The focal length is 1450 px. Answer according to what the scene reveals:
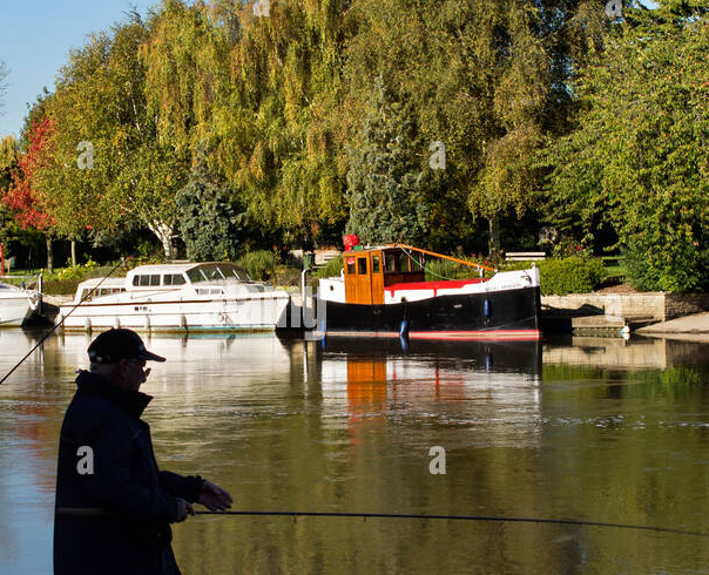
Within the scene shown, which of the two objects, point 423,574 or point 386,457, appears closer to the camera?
point 423,574

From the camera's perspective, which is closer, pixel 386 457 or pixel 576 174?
pixel 386 457

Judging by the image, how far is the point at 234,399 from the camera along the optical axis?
2827cm

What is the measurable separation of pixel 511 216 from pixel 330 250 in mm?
8305

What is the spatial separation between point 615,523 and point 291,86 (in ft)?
146

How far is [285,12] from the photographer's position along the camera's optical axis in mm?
58407

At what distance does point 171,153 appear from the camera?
62515 mm

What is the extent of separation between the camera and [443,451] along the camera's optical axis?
20277mm

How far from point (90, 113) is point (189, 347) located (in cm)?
2375

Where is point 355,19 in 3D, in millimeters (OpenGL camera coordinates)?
(-7, 10425, -57142)

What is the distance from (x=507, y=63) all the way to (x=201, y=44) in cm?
1405

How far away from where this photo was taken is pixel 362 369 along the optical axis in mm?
35871

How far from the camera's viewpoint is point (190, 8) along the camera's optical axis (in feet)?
202

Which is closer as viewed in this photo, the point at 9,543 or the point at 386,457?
the point at 9,543

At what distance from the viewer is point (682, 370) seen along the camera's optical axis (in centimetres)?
3295

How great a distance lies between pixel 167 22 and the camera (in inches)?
2412

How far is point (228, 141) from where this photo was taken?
58902mm

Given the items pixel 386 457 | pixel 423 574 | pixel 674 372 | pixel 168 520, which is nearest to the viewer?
pixel 168 520

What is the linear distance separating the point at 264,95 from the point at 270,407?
34072 mm

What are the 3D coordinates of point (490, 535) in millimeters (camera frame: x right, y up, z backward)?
(1358, -2490, -14528)

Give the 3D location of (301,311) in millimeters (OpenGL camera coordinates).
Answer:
(-1871, -842, -50602)

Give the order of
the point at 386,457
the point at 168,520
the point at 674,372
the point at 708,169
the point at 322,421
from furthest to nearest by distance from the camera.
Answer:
the point at 708,169
the point at 674,372
the point at 322,421
the point at 386,457
the point at 168,520

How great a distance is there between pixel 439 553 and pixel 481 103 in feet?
132
